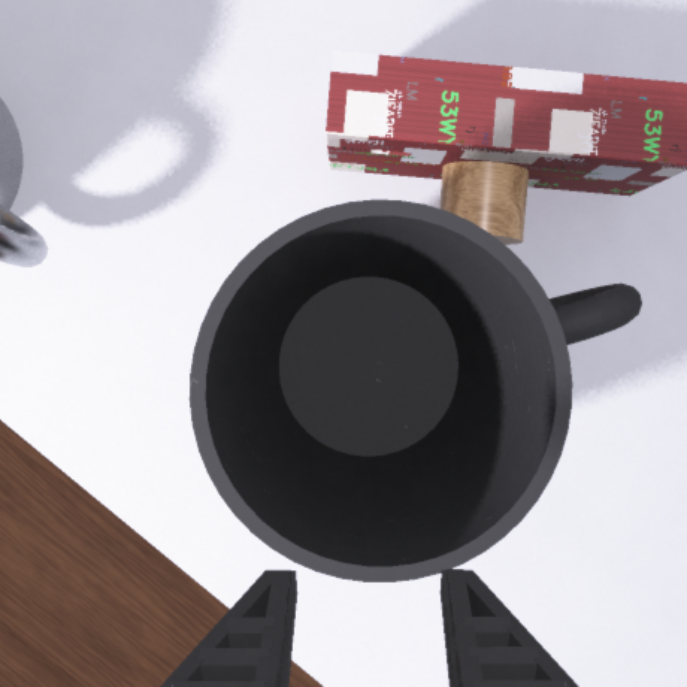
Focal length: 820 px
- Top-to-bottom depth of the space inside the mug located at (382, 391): 11.0cm
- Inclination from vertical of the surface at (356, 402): 90°
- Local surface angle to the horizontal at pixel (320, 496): 86°
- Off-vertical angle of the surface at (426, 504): 3°
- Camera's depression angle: 89°
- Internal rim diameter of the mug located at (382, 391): 7.9cm
